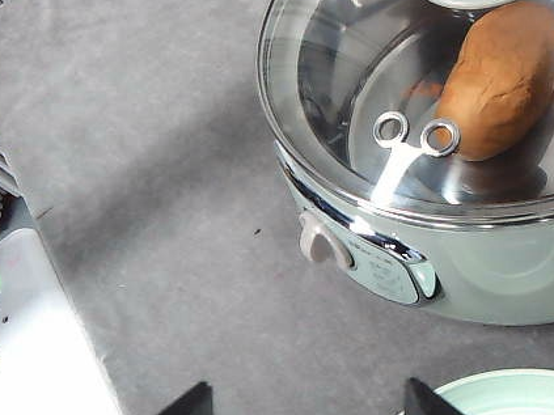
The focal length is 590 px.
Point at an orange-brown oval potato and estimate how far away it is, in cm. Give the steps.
Position in the image: (499, 87)
Endpoints: (457, 63), (549, 101)
Span in the image = sqrt((549 - 457)^2 + (101 - 63)^2) = 100 px
True span ≈ 5.4 cm
Depth = focal length * true span / span in the image = 590 * 5.4 / 100 = 31.9 cm
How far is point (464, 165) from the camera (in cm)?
36.5
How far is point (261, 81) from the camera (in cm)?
31.7
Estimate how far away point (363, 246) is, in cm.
28.6
